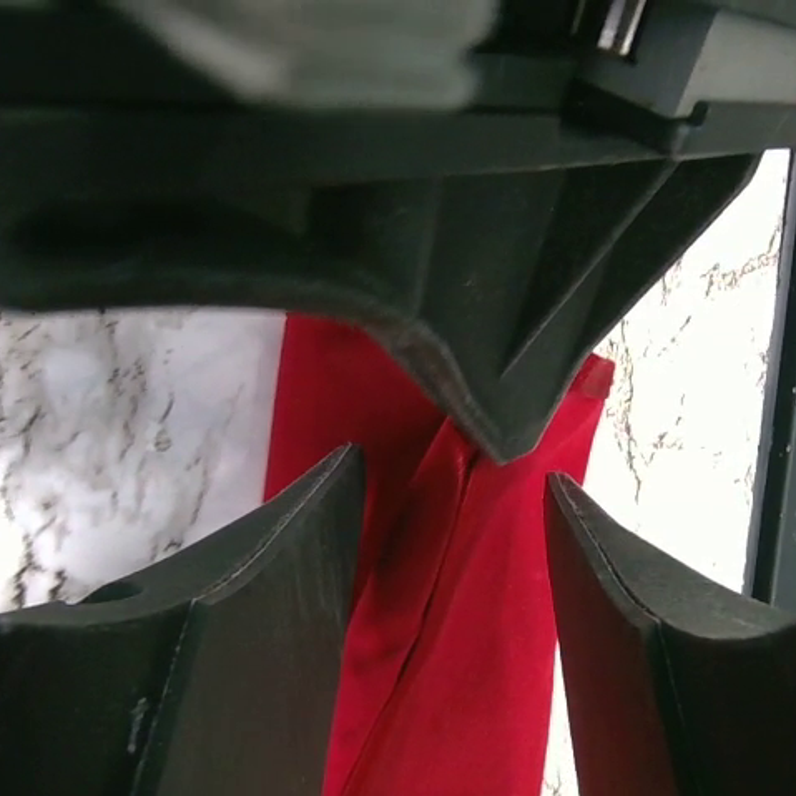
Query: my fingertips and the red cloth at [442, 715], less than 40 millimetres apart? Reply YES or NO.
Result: NO
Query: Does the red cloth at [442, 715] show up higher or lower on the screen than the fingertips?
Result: lower
